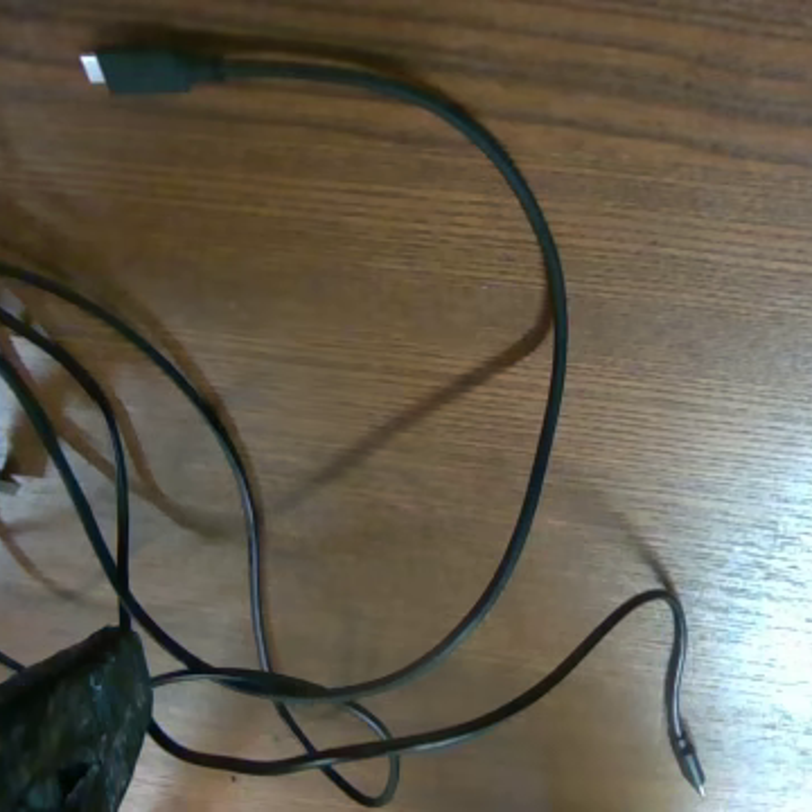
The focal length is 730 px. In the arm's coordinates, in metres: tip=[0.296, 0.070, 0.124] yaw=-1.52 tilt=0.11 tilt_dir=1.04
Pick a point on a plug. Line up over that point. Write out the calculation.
Plug: pixel (131, 66)
Spot straight below the gripper: (549, 360)
Gap right in the image ≈ -0.116 m
Gap up in the image ≈ 0.081 m
Image right, in the arm's axes = (cos(yaw), sin(yaw)) = (cos(-1.52), sin(-1.52)) = (0.051, -0.999)
Image up, in the arm's axes = (-sin(yaw), cos(yaw)) = (0.999, 0.051)
Move = gap right × image right + gap up × image up = -0.116 × (0.051, -0.999) + 0.081 × (0.999, 0.051) = (0.075, 0.120) m
New position = tip + move = (0.296, 0.070) + (0.075, 0.120) = (0.371, 0.190) m
Length of the move = √(0.075² + 0.120²) = 0.142 m
Lined up to begin with (within 0.02 m)? 0.142 ≥ 0.02, so no
